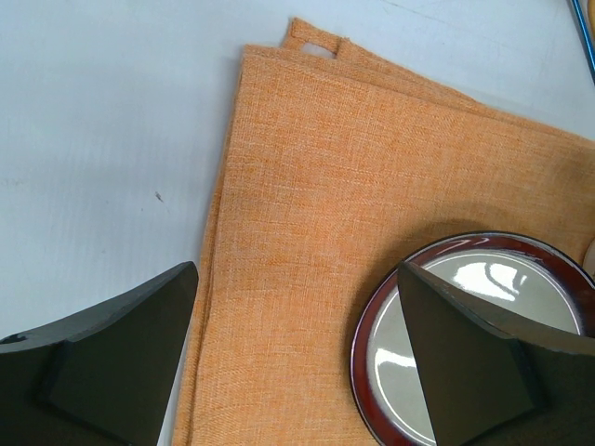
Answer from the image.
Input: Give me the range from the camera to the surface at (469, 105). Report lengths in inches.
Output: About 11in from the camera.
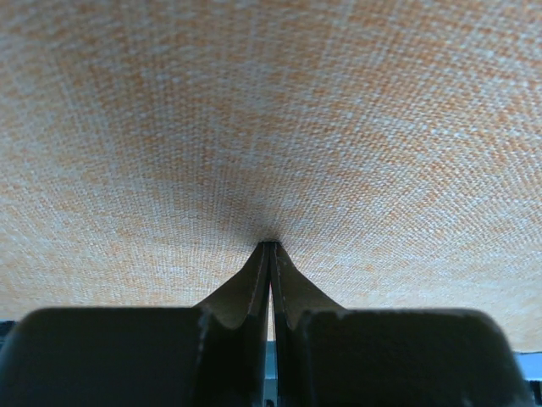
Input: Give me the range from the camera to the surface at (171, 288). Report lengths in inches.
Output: About 8in from the camera.
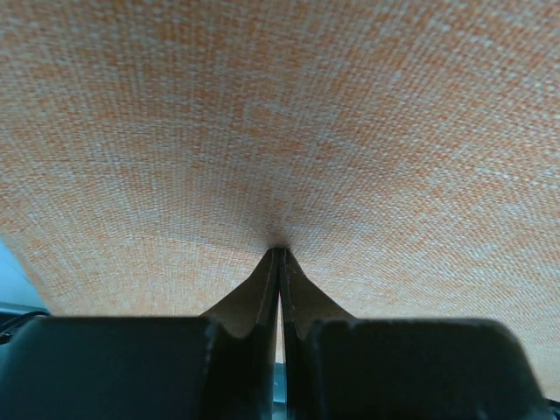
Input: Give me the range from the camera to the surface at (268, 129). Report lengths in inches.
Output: About 3in from the camera.
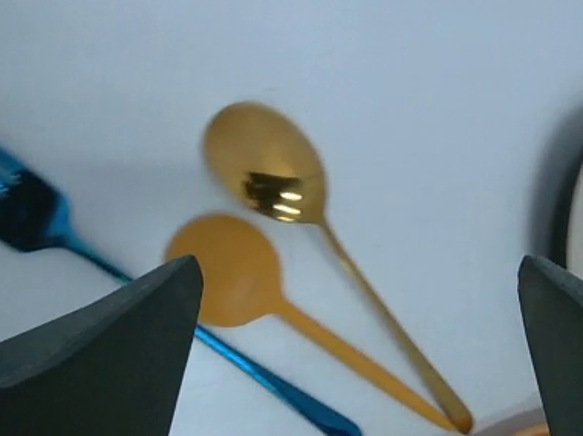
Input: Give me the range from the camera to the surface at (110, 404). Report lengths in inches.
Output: About 4in from the camera.
